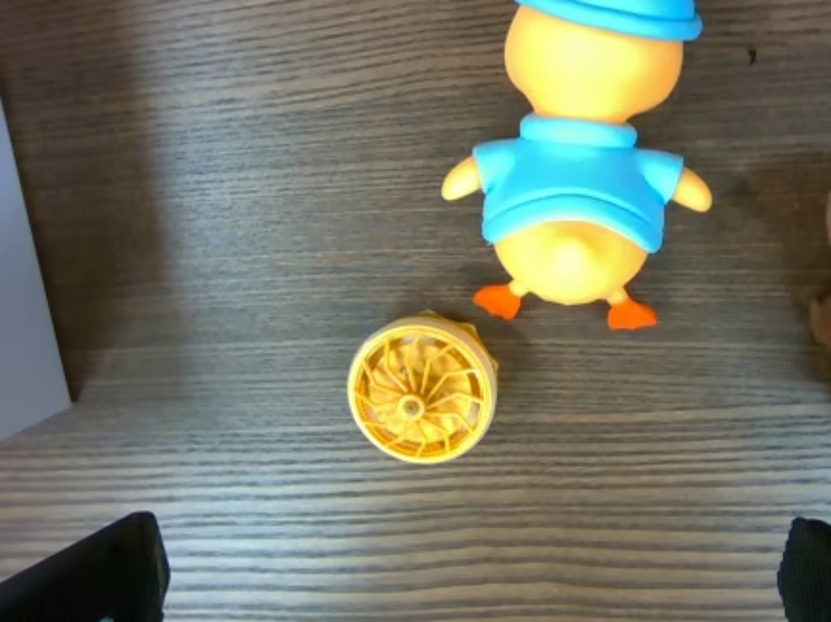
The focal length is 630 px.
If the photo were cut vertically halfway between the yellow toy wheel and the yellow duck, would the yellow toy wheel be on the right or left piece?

left

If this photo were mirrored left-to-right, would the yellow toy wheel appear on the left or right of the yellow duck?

right

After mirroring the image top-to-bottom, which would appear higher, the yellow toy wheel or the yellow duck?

the yellow toy wheel

